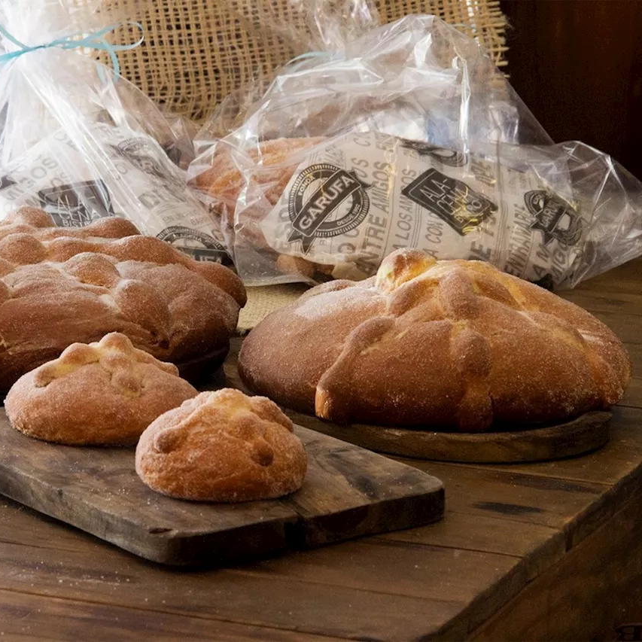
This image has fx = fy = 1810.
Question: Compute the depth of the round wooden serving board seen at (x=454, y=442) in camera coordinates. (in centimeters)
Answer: 105.8

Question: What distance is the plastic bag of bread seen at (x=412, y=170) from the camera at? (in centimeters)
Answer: 148.5

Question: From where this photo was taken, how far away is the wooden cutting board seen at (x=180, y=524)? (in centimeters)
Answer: 90.7

